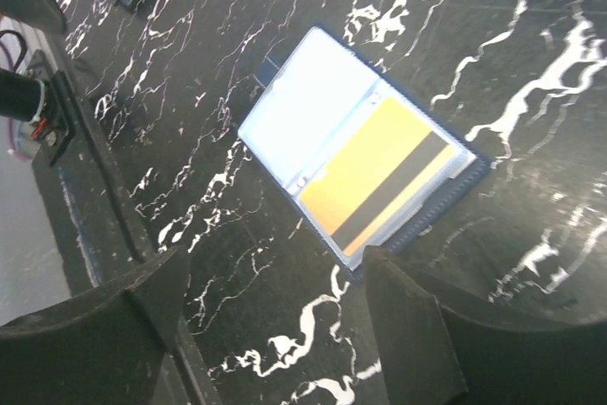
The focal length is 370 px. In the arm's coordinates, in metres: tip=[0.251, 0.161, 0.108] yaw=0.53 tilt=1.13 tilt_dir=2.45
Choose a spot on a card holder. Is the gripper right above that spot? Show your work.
Card holder: at (305, 105)
Spot straight below the gripper: (366, 255)
Offset right in the picture ~ -0.032 m
Offset up in the picture ~ 0.100 m
Picture right, in the arm's axes = (cos(yaw), sin(yaw)) = (cos(0.53), sin(0.53)) = (0.863, 0.506)
Picture up, in the arm's axes = (-sin(yaw), cos(yaw)) = (-0.506, 0.863)
Move = offset right * picture right + offset up * picture up = -0.032 * (0.863, 0.506) + 0.100 * (-0.506, 0.863) = (-0.078, 0.070) m
Goal = tip + move = (0.251, 0.161) + (-0.078, 0.070) = (0.173, 0.231) m
Length of the move = sqrt((-0.078)**2 + 0.070**2) = 0.105 m
Lined up (within 0.02 m)? 0.105 >= 0.02, so no
